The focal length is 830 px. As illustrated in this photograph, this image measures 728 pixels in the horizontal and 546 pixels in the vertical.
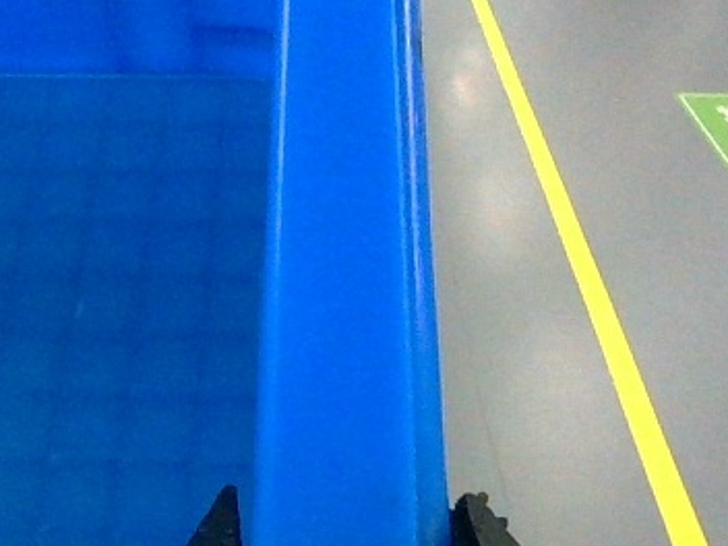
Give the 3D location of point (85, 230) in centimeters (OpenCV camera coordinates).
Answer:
(-9.3, -1.4, 27.1)

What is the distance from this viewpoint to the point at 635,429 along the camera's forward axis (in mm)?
1495

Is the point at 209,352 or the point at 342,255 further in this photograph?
the point at 209,352

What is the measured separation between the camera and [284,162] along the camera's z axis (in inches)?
3.68

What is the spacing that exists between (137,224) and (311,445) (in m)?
0.210

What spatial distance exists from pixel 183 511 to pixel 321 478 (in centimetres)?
16.5

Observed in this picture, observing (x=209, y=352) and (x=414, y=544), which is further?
(x=209, y=352)

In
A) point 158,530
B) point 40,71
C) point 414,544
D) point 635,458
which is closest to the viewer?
point 414,544

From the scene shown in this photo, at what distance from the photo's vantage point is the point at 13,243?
10.51 inches

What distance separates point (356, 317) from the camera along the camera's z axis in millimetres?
85

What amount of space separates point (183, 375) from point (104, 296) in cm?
3.8

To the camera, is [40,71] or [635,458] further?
[635,458]

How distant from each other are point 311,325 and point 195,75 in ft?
0.767

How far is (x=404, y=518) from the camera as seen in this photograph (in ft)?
0.251

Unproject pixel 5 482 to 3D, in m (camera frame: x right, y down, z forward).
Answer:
(-0.104, 0.061, 0.228)

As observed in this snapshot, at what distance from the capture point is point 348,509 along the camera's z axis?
76mm

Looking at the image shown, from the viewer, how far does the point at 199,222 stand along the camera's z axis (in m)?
0.275

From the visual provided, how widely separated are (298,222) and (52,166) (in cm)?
21.8

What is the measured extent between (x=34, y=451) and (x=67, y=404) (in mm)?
17

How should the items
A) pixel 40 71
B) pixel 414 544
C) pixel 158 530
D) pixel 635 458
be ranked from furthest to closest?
pixel 635 458, pixel 40 71, pixel 158 530, pixel 414 544

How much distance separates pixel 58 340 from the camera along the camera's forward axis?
0.252 meters

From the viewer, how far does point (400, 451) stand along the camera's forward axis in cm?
8.0

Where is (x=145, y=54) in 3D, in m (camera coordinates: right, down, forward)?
(-0.077, -0.077, 0.290)
